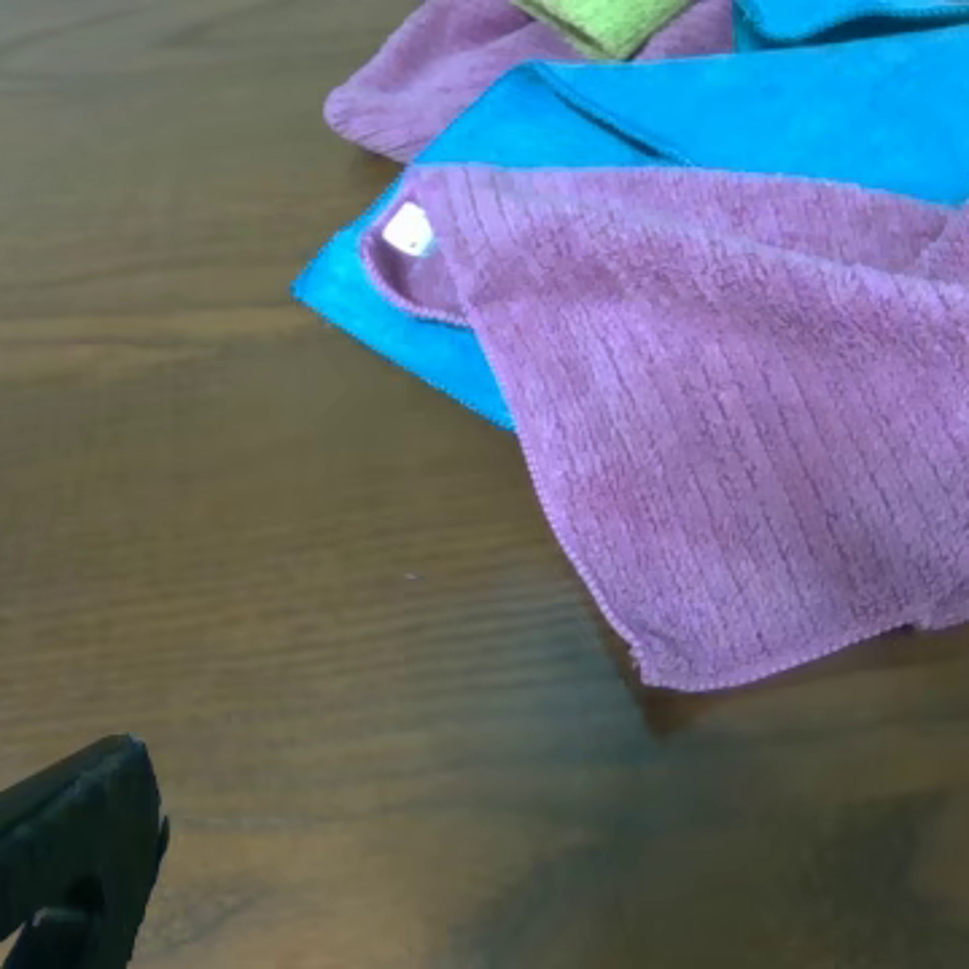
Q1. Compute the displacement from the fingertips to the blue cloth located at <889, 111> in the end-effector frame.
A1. 11.0 cm to the right, 6.3 cm up and 25.6 cm forward

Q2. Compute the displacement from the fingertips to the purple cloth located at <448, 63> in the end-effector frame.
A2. 5.5 cm to the left, 7.9 cm up and 35.5 cm forward

